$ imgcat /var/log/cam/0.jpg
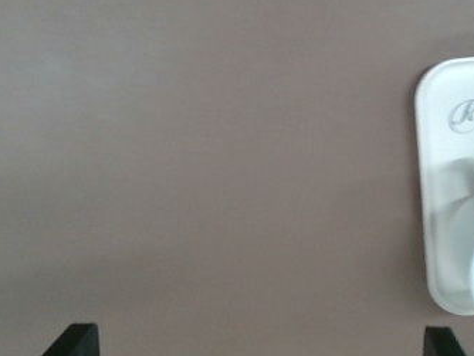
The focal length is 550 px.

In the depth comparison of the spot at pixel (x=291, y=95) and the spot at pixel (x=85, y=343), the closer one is the spot at pixel (x=85, y=343).
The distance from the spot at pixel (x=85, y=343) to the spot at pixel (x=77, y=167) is 14.1 inches.
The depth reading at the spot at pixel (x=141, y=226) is 19.4 inches.
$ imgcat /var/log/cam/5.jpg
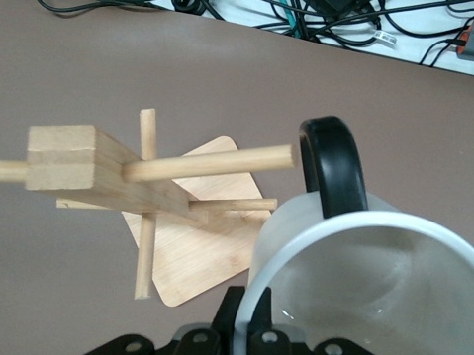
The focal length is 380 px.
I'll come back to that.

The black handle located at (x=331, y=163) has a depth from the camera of 4.9 inches.
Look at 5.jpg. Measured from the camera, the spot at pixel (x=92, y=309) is 18.5 inches away.
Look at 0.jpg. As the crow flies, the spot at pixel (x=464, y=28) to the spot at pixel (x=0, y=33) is 15.2 inches.
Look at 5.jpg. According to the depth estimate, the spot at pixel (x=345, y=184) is 4.9 inches from the camera.
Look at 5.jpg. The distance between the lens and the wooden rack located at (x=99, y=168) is 6.0 inches.
